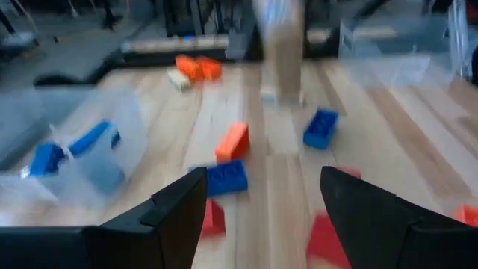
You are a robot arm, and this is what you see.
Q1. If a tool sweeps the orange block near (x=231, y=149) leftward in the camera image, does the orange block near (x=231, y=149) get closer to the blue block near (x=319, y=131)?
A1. no

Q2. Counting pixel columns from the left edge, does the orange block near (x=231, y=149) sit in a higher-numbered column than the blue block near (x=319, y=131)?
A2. no

